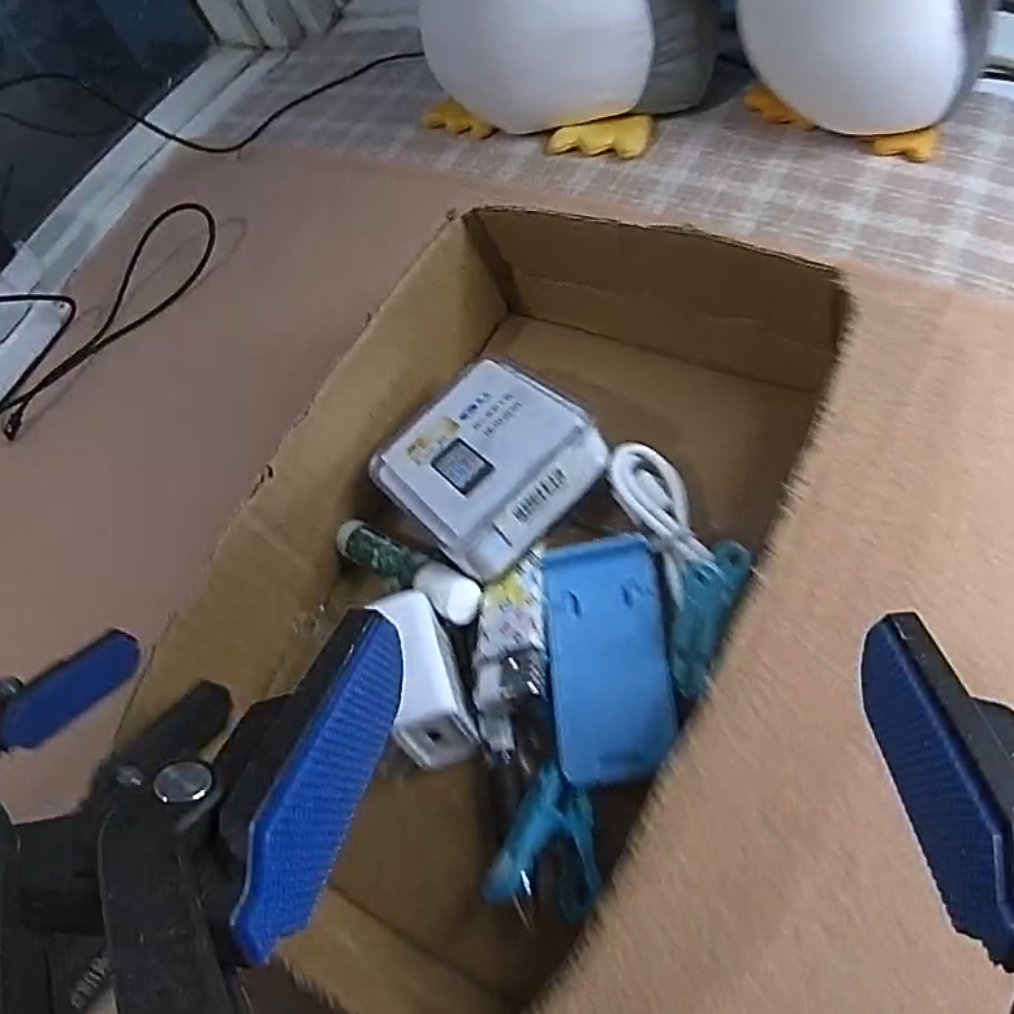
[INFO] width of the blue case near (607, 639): 3.6 cm
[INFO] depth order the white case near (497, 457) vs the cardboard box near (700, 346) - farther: the cardboard box
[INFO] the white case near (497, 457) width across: 6.4 cm
